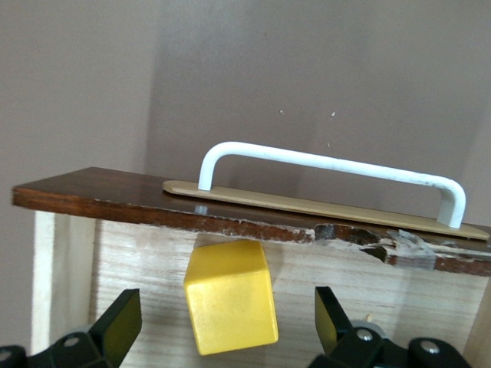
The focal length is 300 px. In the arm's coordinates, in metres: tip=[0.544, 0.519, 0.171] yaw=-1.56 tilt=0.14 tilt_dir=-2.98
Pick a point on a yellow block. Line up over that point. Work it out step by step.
Yellow block: pixel (227, 280)
Spot straight below the gripper: (227, 291)
Error right in the picture ≈ 0.000 m
Error up in the picture ≈ 0.006 m
Picture right, in the arm's axes = (cos(yaw), sin(yaw)) = (cos(-1.56), sin(-1.56)) = (0.011, -1.000)
Picture up, in the arm's axes = (-sin(yaw), cos(yaw)) = (1.000, 0.011)
Move = error right × picture right + error up × picture up = 0.000 × (0.011, -1.000) + 0.006 × (1.000, 0.011) = (0.006, 0.000) m
New position = tip + move = (0.544, 0.519) + (0.006, 0.000) = (0.550, 0.519) m
Distance to move = √(0.006² + 0.000²) = 0.006 m
Lined up already (within 0.02 m)? 0.006 < 0.02, so yes
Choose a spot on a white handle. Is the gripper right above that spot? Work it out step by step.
White handle: pixel (453, 208)
Spot straight below the gripper: (227, 291)
Error right in the picture ≈ 0.140 m
Error up in the picture ≈ 0.036 m
Picture right, in the arm's axes = (cos(yaw), sin(yaw)) = (cos(-1.56), sin(-1.56)) = (0.011, -1.000)
Picture up, in the arm's axes = (-sin(yaw), cos(yaw)) = (1.000, 0.011)
Move = error right × picture right + error up × picture up = 0.140 × (0.011, -1.000) + 0.036 × (1.000, 0.011) = (0.038, -0.140) m
New position = tip + move = (0.544, 0.519) + (0.038, -0.140) = (0.582, 0.379) m
Distance to move = √(0.038² + (-0.140)²) = 0.145 m
Lined up (within 0.02 m)? 0.145 ≥ 0.02, so no
